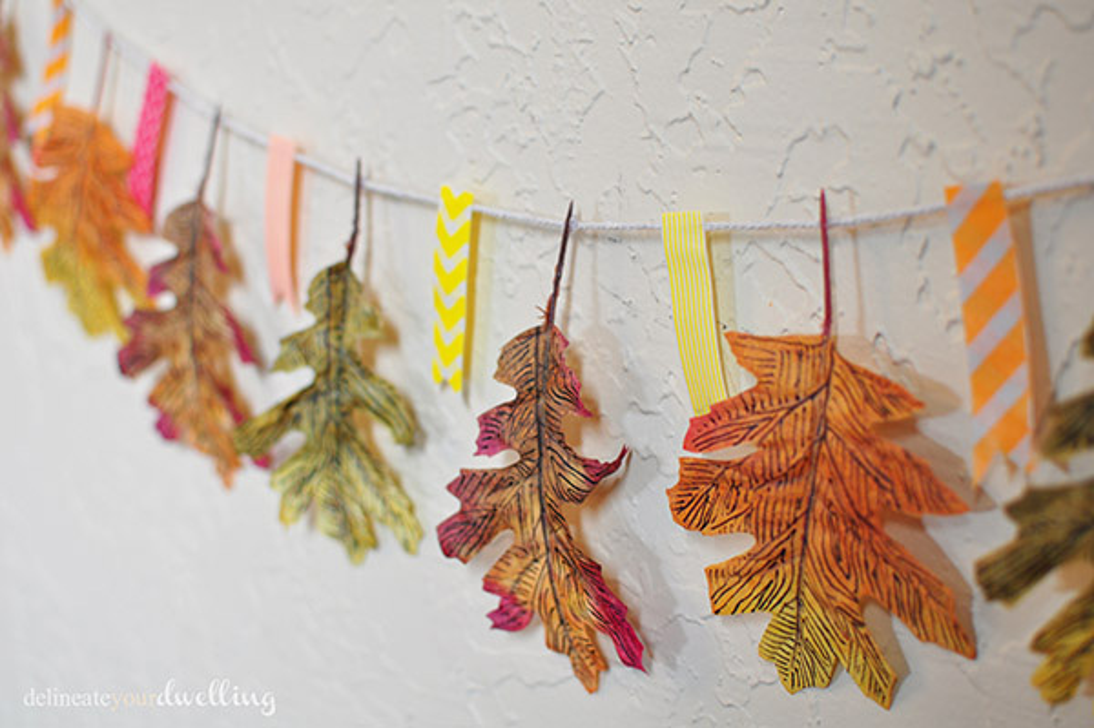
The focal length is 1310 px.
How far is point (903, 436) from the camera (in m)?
0.35
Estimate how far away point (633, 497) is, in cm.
41.1
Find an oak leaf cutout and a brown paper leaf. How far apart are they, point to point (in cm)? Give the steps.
Oak leaf cutout: pixel (540, 509), depth: about 40.8 cm
Brown paper leaf: pixel (192, 340), depth: about 51.3 cm
Gap across the image: about 14.7 cm
Depth gap = 51.3 - 40.8 = 10.5 cm
Distance = sqrt(gap across the image^2 + depth gap^2) = sqrt(14.7^2 + 10.5^2) = 18.1 cm
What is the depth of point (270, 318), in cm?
51.0
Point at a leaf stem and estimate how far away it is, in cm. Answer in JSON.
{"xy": [826, 267], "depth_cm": 35.6}
